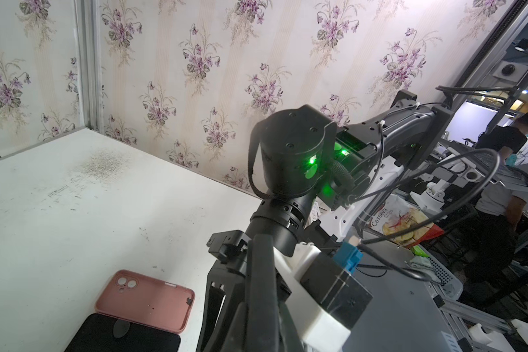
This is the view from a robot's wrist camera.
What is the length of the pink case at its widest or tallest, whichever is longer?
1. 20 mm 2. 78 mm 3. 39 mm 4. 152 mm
4
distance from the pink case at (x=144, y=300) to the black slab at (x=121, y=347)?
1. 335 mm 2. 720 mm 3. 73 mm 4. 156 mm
3
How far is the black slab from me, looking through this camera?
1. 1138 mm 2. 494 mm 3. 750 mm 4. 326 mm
4
